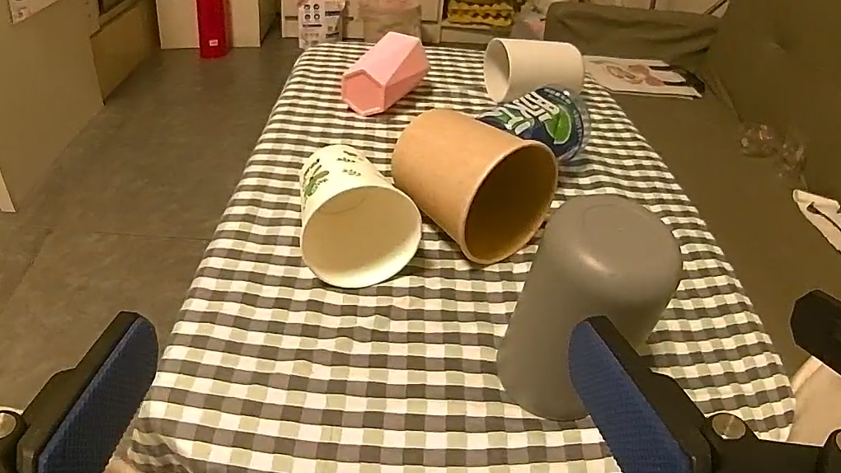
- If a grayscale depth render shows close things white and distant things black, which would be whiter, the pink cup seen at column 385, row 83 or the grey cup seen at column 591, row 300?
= the grey cup
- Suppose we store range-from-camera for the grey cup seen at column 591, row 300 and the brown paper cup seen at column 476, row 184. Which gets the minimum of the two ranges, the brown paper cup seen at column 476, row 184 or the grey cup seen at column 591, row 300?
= the grey cup
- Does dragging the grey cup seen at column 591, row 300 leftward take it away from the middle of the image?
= no
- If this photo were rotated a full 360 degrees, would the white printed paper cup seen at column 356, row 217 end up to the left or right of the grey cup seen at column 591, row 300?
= left
